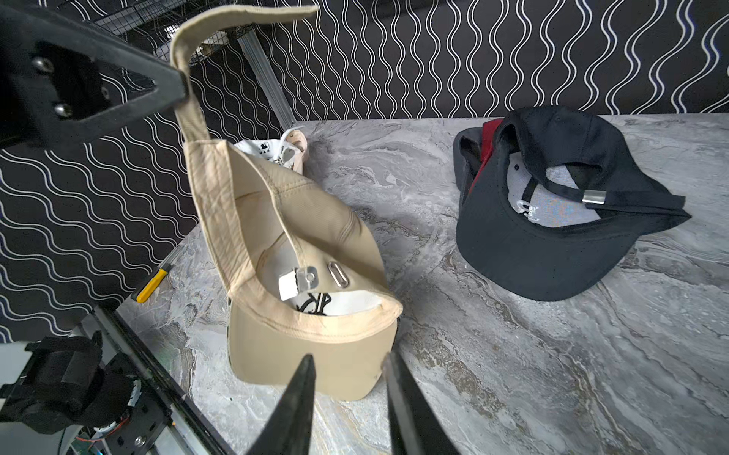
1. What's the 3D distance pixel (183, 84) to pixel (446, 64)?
58.9 centimetres.
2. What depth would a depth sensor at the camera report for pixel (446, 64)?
58.6 centimetres.
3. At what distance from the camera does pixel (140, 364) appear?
44.6 centimetres.
